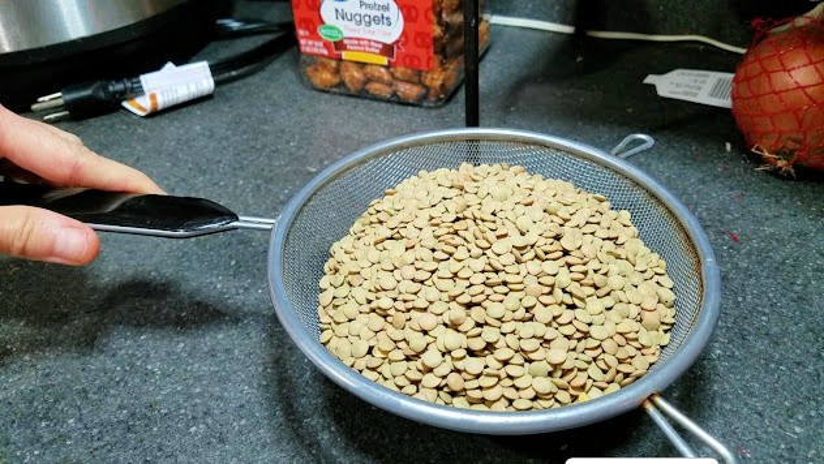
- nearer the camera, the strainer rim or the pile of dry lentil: strainer rim
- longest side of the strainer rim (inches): 6.0
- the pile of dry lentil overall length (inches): 5.4
